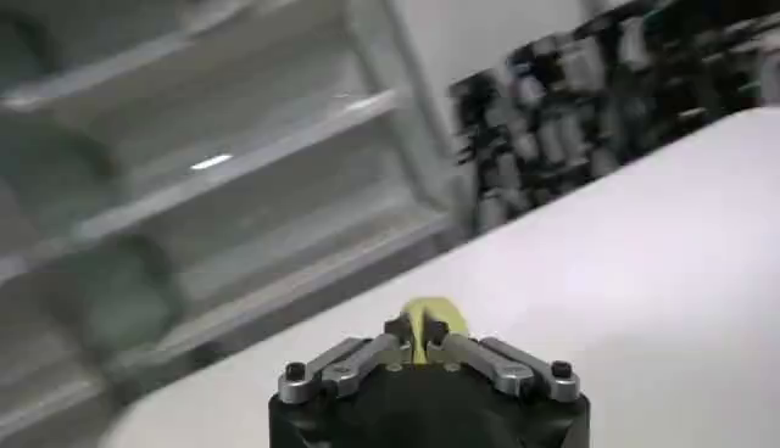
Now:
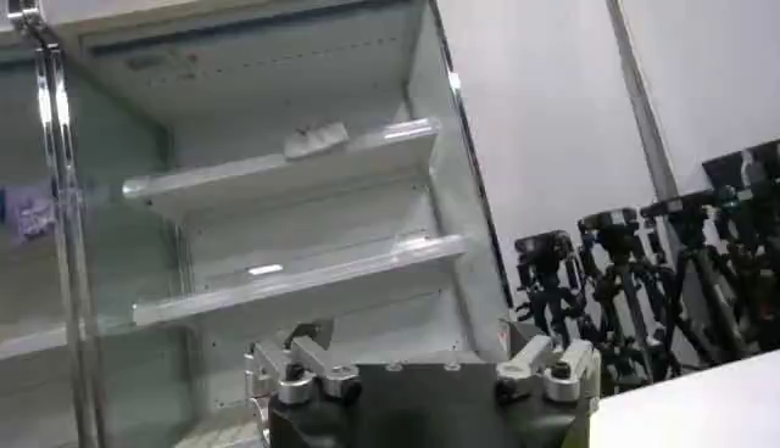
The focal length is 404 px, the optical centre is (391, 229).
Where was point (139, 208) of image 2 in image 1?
[39, 118]
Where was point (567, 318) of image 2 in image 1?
[504, 154]
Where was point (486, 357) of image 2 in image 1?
[433, 202]
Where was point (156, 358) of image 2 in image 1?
[122, 264]
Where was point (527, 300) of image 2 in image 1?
[470, 143]
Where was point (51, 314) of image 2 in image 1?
out of view
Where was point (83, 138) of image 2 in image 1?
out of view
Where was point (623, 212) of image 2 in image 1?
[551, 39]
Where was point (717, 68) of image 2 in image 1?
out of view
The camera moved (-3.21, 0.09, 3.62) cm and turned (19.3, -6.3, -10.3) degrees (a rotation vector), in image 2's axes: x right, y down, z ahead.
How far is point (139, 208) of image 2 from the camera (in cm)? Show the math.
In image 1: (39, 118)
Lens distortion: small
With the camera's turn undone = (39, 118) rotated by (-19.3, 6.3, 10.3) degrees = (136, 210)
Shift in x = 136 - 139 = -3 px, too small to triangulate
Depth by eye: about 117.8 cm
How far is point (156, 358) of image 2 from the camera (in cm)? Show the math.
In image 1: (122, 264)
Lens distortion: small
With the camera's turn undone = (122, 264) rotated by (-19.3, 6.3, 10.3) degrees = (153, 356)
Shift in x = 153 - 156 = -3 px, too small to triangulate
Depth by eye: about 111.3 cm
